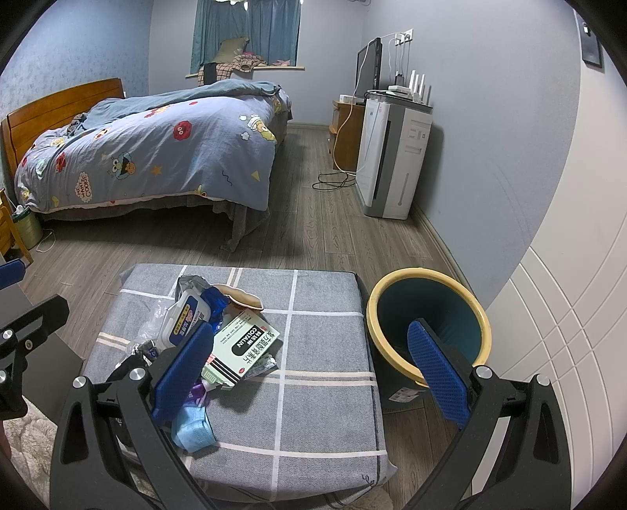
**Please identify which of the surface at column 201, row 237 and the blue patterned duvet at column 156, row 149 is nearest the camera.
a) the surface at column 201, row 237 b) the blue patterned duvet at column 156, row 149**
b

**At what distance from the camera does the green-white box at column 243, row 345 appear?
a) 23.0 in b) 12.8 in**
b

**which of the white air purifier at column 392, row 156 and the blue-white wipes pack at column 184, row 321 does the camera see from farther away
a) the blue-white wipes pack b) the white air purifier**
b

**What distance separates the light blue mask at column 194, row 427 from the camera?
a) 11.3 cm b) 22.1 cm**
b

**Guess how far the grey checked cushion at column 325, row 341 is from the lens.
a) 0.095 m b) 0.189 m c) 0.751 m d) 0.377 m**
d

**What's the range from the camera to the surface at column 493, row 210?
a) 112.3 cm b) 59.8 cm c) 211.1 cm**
b

